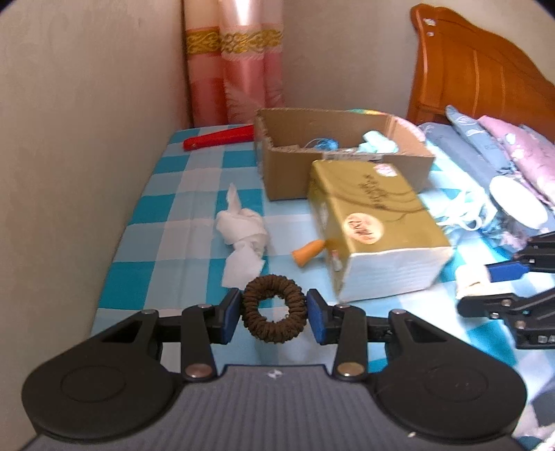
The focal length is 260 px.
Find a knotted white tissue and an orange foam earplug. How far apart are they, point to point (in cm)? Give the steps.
Knotted white tissue: pixel (241, 229), depth ~ 22.4 cm
Orange foam earplug: pixel (309, 251), depth ~ 22.5 cm
Gap in the image plane ~ 6.2 cm
Depth gap = 22.5 - 22.4 = 0.1 cm
Straight-line distance = sqrt(gap in the image plane**2 + depth gap**2) = sqrt(6.2**2 + 0.1**2) = 6.2 cm
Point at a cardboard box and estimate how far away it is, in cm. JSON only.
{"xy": [386, 246], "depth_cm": 16.9}
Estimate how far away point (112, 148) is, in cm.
23.4
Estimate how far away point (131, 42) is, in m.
0.230
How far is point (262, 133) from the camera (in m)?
0.288
